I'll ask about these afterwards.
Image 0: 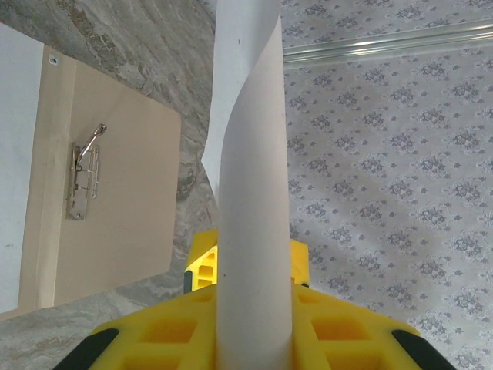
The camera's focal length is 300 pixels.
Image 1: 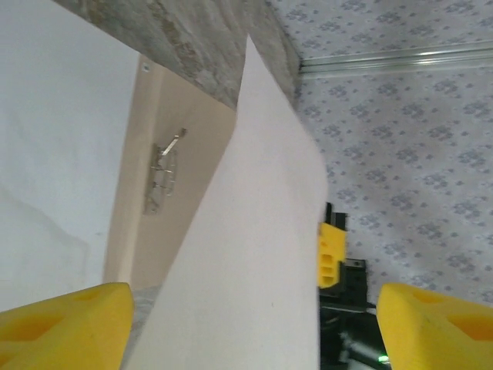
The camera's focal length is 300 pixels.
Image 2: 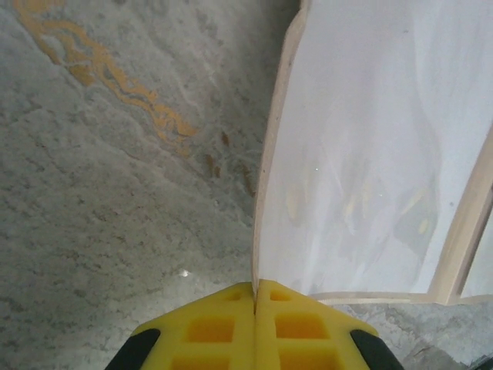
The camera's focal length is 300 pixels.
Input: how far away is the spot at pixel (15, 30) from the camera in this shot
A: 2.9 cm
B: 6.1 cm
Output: B
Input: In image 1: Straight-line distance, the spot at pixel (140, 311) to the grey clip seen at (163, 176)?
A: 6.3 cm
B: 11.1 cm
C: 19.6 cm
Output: C
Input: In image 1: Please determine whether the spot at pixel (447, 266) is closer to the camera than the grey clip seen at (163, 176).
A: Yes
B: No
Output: B
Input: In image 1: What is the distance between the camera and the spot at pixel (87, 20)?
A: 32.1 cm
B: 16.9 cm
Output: A
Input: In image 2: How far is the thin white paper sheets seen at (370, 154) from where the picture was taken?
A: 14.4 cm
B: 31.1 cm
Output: A
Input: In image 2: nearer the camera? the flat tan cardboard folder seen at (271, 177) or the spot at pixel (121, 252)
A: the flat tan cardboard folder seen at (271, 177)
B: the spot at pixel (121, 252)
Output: B
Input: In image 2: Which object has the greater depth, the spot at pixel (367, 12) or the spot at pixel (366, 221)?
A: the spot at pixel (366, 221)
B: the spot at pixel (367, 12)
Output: A
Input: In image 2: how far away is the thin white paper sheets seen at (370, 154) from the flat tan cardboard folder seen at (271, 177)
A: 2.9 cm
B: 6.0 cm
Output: B
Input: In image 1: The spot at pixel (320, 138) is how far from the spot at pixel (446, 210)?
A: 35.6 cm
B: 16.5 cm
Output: A
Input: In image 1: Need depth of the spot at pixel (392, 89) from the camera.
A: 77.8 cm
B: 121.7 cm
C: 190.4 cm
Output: A
